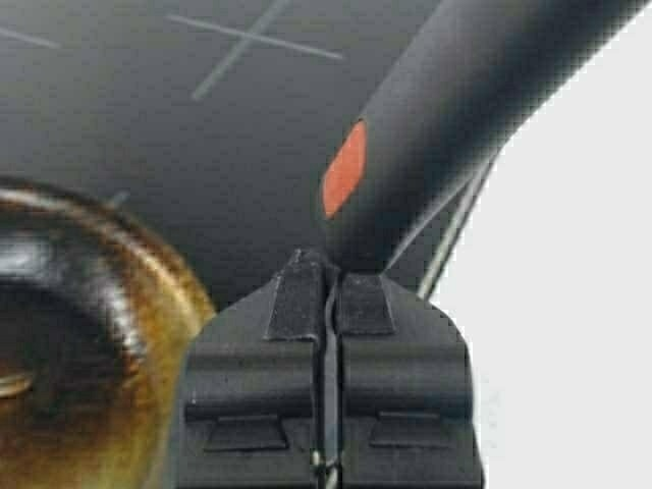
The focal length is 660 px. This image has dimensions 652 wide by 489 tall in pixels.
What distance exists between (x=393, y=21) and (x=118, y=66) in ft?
0.560

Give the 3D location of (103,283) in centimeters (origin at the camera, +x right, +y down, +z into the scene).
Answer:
(-11.1, 2.5, 29.2)

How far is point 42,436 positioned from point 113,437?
2.9 cm

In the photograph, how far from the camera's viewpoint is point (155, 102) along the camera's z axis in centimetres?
36.8

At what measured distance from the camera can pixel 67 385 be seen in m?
0.269

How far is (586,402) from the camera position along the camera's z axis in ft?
0.861

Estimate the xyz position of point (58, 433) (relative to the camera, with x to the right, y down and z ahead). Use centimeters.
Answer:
(-11.6, 8.1, 25.7)

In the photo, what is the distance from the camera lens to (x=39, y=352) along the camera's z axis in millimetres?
277

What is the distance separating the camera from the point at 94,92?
0.380m

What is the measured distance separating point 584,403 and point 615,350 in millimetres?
26

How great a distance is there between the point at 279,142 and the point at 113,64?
0.414 ft

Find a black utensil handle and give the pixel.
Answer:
[448,112]

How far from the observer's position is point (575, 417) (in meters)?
0.264

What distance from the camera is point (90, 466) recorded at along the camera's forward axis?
248 mm

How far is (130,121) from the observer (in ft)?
1.184
